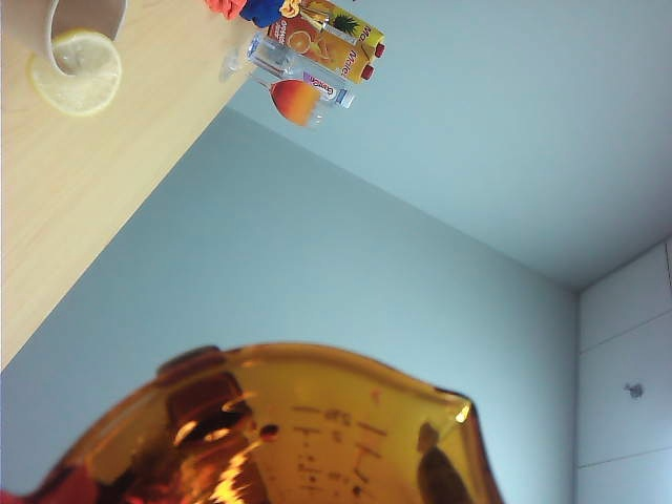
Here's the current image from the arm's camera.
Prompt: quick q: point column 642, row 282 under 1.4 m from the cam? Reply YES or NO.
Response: NO

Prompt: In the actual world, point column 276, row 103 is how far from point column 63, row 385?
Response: roughly 1.14 m

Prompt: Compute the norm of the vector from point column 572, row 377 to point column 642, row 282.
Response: roughly 0.57 m

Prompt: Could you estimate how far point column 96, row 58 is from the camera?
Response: roughly 0.31 m

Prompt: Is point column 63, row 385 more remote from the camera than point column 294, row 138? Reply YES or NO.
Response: NO

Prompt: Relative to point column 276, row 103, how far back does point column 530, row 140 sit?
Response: roughly 1.27 m

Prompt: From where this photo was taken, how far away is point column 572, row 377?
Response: roughly 2.39 m

